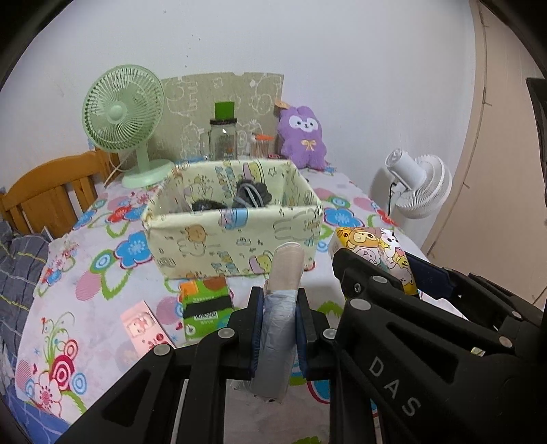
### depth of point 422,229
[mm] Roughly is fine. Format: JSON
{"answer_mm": 1123}

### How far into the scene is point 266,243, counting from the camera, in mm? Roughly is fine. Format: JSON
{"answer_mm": 232}

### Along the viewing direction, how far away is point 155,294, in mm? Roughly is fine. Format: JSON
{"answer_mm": 228}

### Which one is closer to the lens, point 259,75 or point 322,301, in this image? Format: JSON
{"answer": "point 322,301"}

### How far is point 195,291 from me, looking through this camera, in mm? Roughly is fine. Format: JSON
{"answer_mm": 213}

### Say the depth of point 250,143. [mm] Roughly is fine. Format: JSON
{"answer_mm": 597}

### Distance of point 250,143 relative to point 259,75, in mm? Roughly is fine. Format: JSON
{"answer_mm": 233}

